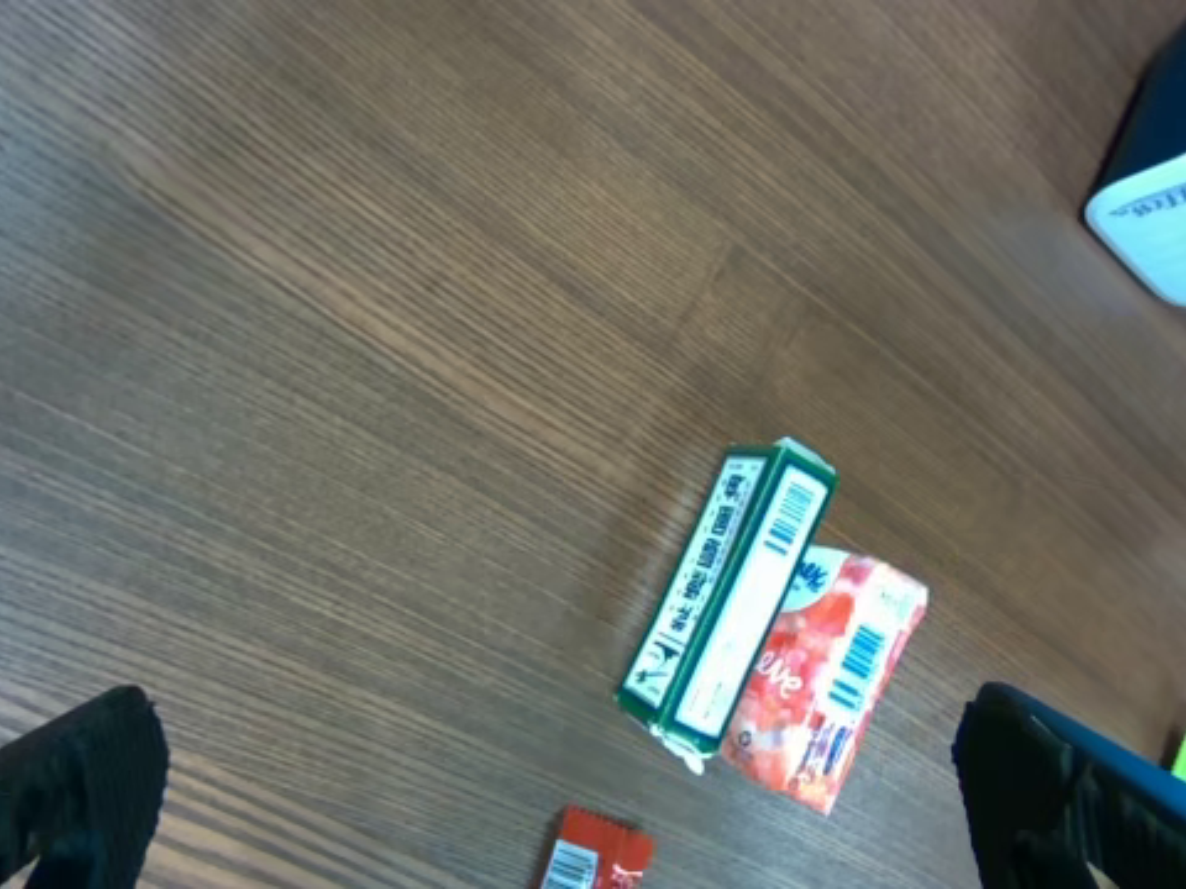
To slide the green box at pixel column 774, row 482 toward the centre of the photo, which side of it should I push, left or right?
right
If someone blew on the green box at pixel column 774, row 482 from the side facing away from the middle of the photo, which way would it drift in the image, left or right?
left
